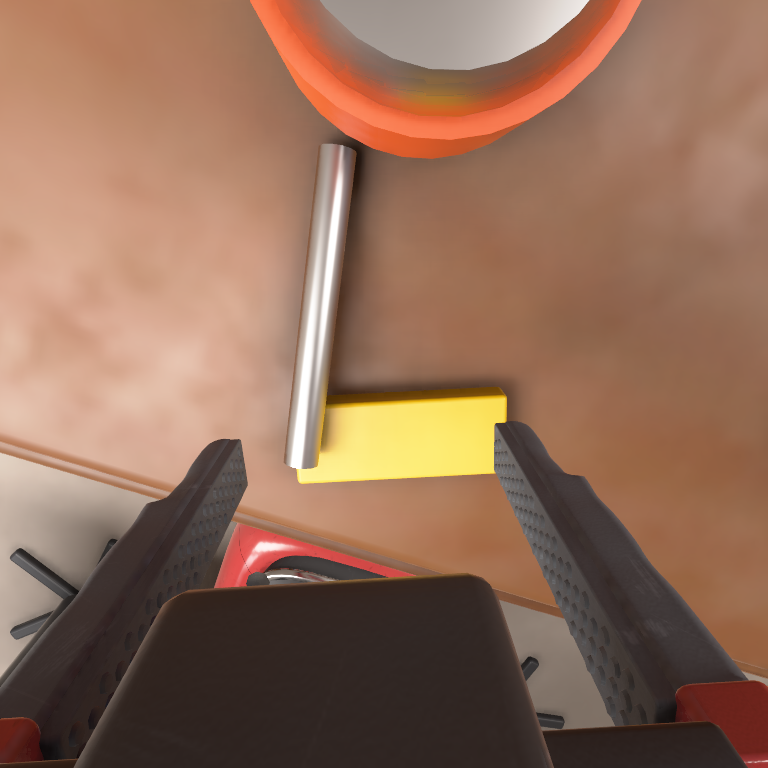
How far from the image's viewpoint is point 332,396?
221mm

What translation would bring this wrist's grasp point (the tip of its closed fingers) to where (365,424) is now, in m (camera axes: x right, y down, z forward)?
(-0.003, -0.006, 0.046)

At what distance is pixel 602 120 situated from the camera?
193mm

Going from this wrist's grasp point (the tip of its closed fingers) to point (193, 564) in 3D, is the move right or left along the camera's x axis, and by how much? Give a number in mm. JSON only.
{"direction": "left", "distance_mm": 39}

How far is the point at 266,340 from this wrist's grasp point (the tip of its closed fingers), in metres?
0.078

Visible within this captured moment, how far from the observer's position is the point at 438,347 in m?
0.219

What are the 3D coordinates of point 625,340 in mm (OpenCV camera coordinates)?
(103, -19, 220)

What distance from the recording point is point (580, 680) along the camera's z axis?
126.6 centimetres

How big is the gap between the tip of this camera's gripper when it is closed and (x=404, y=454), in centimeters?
5.3

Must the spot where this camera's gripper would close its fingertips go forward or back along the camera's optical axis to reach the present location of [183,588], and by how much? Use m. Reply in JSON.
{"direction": "back", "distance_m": 0.056}

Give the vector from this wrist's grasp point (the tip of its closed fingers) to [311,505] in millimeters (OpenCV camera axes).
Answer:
(-29, 34, 73)

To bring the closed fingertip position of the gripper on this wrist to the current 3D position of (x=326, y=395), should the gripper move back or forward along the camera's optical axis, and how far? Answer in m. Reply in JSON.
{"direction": "forward", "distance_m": 0.036}

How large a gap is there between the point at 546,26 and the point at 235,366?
0.162 meters

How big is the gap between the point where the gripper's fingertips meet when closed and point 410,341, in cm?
6.7

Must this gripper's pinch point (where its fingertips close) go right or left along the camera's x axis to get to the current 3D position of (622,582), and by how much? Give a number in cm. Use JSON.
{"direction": "right", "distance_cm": 4.7}

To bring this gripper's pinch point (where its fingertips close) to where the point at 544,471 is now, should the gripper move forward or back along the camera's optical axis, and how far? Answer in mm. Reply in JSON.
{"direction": "back", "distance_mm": 37}

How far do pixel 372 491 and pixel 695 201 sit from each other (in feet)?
0.592

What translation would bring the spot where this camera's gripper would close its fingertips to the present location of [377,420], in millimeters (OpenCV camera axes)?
(2, -8, 46)

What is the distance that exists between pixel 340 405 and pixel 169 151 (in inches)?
4.57

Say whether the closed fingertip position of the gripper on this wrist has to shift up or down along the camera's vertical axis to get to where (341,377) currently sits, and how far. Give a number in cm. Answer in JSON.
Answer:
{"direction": "up", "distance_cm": 2.6}
